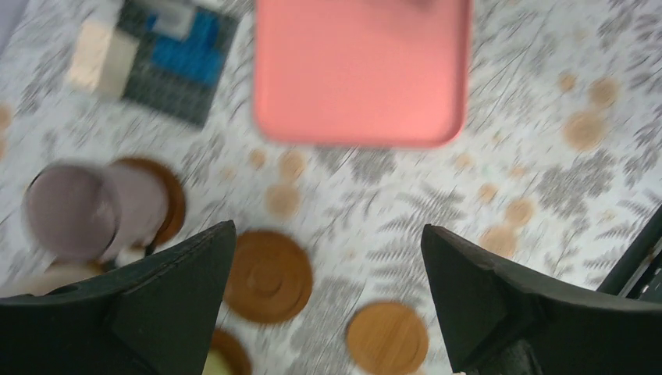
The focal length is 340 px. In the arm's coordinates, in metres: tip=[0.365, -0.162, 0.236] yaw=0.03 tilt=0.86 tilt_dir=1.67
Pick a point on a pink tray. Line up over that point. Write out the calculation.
Pink tray: pixel (361, 60)
Going straight down, the gripper lands at: (347, 204)
Error right in the picture ≈ 0.015 m
Error up in the picture ≈ 0.154 m
Picture right, in the arm's axes = (cos(yaw), sin(yaw)) = (cos(0.03), sin(0.03)) = (1.000, 0.030)
Picture up, in the arm's axes = (-sin(yaw), cos(yaw)) = (-0.030, 1.000)
Move = error right × picture right + error up × picture up = 0.015 × (1.000, 0.030) + 0.154 × (-0.030, 1.000) = (0.010, 0.154) m
New position = tip + move = (0.365, -0.162) + (0.010, 0.154) = (0.375, -0.008) m
Length of the move = √(0.010² + 0.154²) = 0.154 m
Lined up already (within 0.02 m)? 0.154 ≥ 0.02, so no
